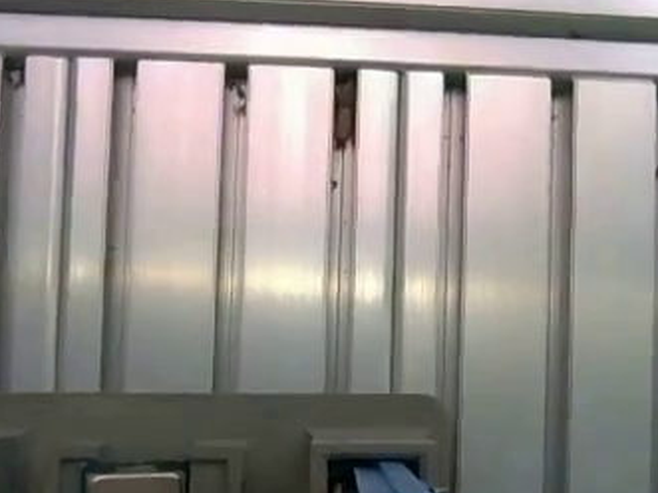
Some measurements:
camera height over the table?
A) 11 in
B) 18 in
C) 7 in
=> A) 11 in
